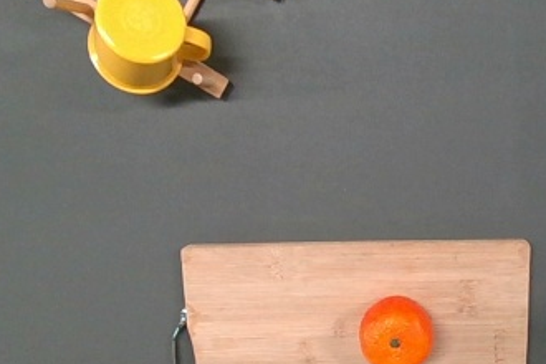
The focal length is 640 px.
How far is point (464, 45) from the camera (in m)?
0.57
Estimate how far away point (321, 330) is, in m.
0.62
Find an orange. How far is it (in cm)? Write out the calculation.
Pixel: (397, 333)
Edge pixels: (359, 335), (434, 335)
Span in the image = 434 - 359 = 75 px
Physical span ≈ 6.6 cm
Distance from the camera = focal length * physical span / span in the image = 640 * 6.6 / 75 = 56.3 cm
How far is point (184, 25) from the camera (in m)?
0.49
